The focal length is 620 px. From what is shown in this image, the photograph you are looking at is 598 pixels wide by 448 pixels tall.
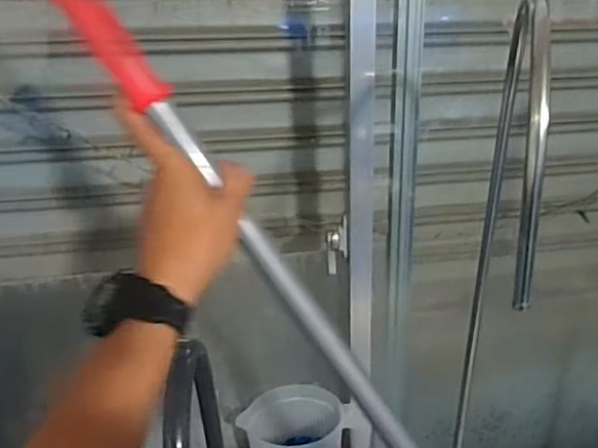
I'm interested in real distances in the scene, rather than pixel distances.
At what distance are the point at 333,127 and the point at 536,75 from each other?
1.912 ft

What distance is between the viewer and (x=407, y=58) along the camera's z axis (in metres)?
0.76

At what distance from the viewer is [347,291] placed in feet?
2.82

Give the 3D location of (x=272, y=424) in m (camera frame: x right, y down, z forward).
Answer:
(-0.040, 0.318, 0.969)

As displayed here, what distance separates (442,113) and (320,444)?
56.2cm

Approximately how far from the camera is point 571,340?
3.193 feet

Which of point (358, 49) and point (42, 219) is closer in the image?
point (358, 49)

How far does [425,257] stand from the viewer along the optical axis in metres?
0.93

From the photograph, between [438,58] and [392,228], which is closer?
[392,228]

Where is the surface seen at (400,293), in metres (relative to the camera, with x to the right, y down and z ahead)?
(0.152, 0.103, 0.895)

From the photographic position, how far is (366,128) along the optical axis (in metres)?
0.75

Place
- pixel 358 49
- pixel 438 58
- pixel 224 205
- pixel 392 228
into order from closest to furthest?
pixel 224 205 → pixel 358 49 → pixel 392 228 → pixel 438 58

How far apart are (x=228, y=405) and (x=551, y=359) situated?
20.96 inches

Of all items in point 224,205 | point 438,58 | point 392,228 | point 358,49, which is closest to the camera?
point 224,205

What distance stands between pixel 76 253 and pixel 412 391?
1.861 ft

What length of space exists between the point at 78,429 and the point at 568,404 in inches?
35.29

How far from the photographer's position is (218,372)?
0.94m

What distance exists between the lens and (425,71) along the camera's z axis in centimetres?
99.8

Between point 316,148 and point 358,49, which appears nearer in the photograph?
point 358,49

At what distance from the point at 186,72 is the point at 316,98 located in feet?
0.65

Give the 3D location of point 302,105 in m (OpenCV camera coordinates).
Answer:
(0.008, -0.184, 0.967)

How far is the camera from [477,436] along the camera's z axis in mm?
991

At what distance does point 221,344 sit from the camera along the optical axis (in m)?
0.92
